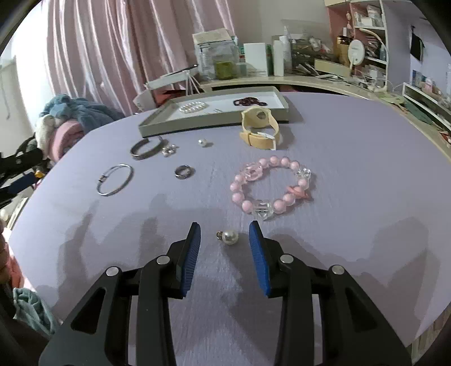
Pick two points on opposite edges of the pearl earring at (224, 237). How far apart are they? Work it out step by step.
True span ~ 1.9 cm
Edge pixels: (216, 237), (239, 237)
Span in the image = 239 - 216 = 23 px
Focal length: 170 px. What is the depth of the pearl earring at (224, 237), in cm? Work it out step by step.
Distance = focal length * true span / span in the image = 170 * 1.9 / 23 = 14.0 cm
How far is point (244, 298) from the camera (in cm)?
10.2
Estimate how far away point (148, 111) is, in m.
0.502
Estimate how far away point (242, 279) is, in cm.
11.3
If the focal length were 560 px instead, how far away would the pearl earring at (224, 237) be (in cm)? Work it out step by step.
Distance = focal length * true span / span in the image = 560 * 1.9 / 23 = 46.3 cm
